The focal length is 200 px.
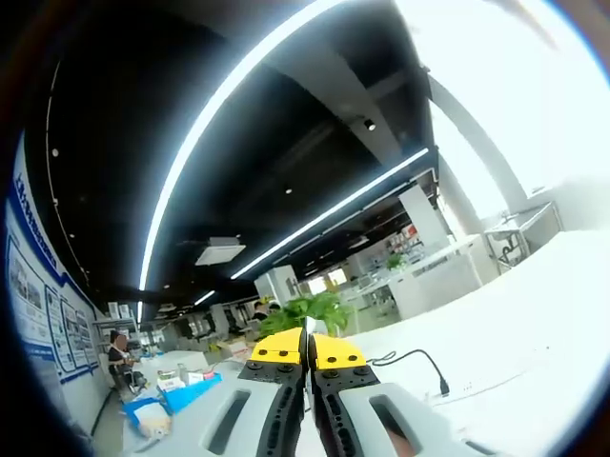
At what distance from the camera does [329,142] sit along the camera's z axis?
2.528 metres

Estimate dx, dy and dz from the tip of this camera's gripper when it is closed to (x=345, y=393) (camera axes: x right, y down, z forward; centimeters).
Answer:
(-0.2, -0.2, -7.6)

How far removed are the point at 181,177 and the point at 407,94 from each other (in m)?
3.184

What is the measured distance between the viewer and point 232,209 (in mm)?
3028

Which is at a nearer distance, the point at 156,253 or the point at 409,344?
the point at 409,344

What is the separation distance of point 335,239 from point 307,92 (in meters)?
3.910

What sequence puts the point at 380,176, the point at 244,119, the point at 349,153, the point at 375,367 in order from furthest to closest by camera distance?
the point at 380,176 → the point at 349,153 → the point at 244,119 → the point at 375,367

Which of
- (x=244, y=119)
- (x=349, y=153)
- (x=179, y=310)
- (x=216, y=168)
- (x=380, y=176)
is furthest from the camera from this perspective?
(x=179, y=310)

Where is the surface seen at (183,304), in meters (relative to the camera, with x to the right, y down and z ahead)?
(-3.922, 2.031, 4.730)

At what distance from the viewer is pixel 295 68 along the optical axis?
137.0 cm

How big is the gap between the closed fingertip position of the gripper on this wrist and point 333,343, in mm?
41

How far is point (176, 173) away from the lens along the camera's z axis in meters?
1.614

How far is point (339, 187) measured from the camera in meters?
3.578

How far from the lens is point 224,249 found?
3755 millimetres

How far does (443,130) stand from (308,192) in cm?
253.4

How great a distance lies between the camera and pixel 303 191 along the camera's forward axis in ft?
10.912

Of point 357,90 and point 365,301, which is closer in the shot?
point 357,90

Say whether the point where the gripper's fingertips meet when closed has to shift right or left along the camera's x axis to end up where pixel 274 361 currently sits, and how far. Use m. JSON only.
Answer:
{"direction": "left", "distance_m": 0.029}

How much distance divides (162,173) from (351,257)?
4.399 meters

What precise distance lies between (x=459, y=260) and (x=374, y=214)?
175.85 inches

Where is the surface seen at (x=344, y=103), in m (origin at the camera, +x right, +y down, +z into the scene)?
(0.309, -1.496, 1.926)

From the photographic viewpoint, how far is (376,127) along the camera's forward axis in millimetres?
2422

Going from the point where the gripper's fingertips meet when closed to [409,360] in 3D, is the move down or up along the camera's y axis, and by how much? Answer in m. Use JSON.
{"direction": "down", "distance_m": 0.302}

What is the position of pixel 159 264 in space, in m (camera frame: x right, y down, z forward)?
(-3.402, 0.630, 3.356)

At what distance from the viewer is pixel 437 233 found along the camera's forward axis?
14.675 ft

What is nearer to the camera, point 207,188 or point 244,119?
point 244,119

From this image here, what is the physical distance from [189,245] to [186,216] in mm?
892
